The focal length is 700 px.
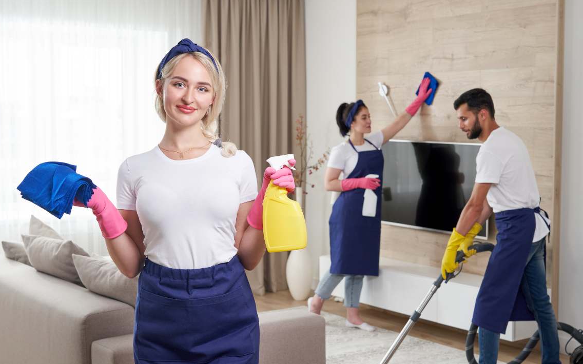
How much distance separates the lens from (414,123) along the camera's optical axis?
200 inches

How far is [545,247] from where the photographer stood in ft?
12.0

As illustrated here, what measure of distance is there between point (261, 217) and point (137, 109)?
12.7 feet

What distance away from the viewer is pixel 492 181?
3382 mm

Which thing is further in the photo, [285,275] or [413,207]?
[285,275]

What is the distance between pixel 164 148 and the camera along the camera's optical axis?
1890 mm

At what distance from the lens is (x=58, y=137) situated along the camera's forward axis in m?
5.16

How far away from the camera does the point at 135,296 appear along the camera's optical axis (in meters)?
2.78

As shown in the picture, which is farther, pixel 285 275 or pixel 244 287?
pixel 285 275

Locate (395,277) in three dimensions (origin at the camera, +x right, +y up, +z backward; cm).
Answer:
(72, -66, -485)

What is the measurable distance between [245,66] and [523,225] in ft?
10.5

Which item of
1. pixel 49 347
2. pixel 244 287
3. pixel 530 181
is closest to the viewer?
pixel 244 287

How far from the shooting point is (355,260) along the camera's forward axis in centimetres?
481

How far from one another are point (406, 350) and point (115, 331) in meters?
2.13

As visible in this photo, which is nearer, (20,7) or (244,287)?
(244,287)

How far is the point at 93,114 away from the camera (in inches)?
209

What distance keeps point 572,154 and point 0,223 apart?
385 centimetres

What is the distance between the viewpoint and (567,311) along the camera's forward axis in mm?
4195

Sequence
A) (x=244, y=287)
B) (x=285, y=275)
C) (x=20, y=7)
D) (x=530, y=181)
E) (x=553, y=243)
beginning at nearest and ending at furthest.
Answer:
(x=244, y=287)
(x=530, y=181)
(x=553, y=243)
(x=20, y=7)
(x=285, y=275)

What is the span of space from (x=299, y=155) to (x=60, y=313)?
3.56 metres

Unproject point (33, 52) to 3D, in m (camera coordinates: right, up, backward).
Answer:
(-1.85, 0.93, -5.03)

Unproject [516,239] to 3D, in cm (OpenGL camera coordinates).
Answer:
(110, -28, -343)

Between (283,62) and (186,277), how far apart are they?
14.9ft
